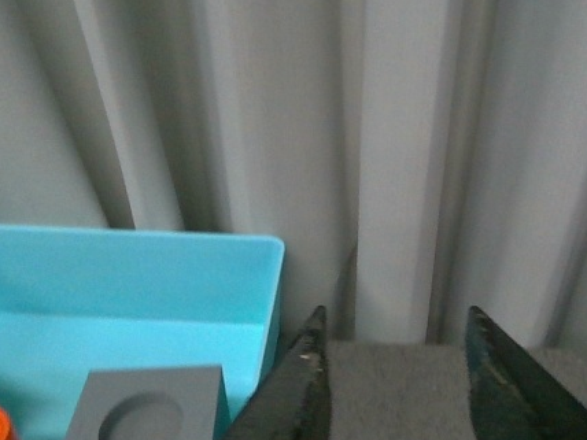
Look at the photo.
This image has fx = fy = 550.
- the spot at pixel column 132, row 167 observed depth (m): 0.442
- depth to the spot at pixel column 104, row 229 (m): 0.495
- the spot at pixel column 556, row 99 depth (from camera) (m): 0.364
- the spot at pixel column 7, row 220 camera depth (m): 0.498
- straight-line distance the spot at pixel column 146, row 193 to the spot at pixel column 556, row 99 (m): 0.324
- the spot at pixel column 146, row 193 camera depth (m): 0.459
- measured depth of the spot at pixel column 32, row 233 (m): 0.496
